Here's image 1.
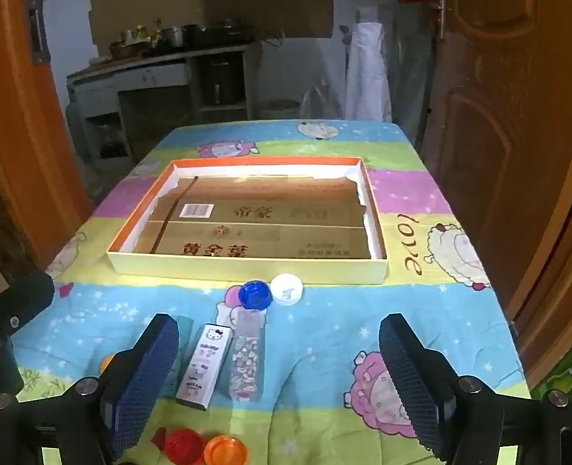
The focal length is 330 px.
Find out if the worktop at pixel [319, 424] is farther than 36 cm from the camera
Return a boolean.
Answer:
False
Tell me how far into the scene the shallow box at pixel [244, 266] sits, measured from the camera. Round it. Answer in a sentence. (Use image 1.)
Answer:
I'd say 31 cm.
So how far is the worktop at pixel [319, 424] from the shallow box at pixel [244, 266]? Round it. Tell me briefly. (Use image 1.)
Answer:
Around 16 cm, point to point.
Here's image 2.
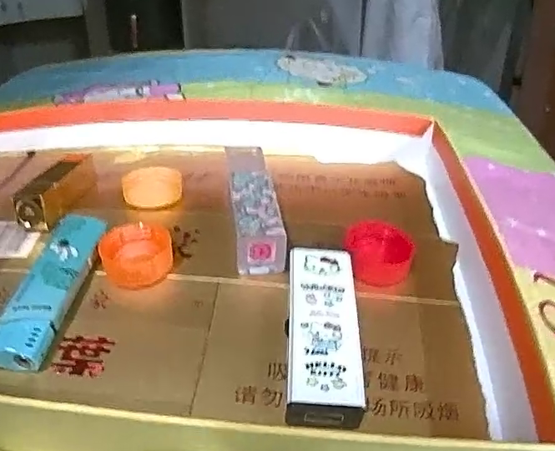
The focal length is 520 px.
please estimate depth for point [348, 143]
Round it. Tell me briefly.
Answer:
31 cm.
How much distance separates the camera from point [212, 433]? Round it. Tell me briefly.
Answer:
12 cm, roughly.
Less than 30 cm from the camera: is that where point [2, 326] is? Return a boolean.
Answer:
True
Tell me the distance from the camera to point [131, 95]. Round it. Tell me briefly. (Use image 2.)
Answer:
Maybe 43 cm.
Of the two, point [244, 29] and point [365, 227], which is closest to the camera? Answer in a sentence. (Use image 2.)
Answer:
Point [365, 227] is in front.
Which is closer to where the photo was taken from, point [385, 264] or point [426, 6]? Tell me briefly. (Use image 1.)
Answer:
Point [385, 264], I think.
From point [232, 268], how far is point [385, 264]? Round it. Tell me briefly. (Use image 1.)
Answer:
Straight line: 15 cm.
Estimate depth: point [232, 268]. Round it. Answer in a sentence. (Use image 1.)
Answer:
I'd say 32 cm.
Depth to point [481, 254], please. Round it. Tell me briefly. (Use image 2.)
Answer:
Maybe 21 cm.
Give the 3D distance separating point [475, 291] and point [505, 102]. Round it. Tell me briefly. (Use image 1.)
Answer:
Somewhere around 56 cm.
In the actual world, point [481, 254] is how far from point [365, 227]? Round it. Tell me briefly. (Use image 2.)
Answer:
Around 5 cm, point to point.
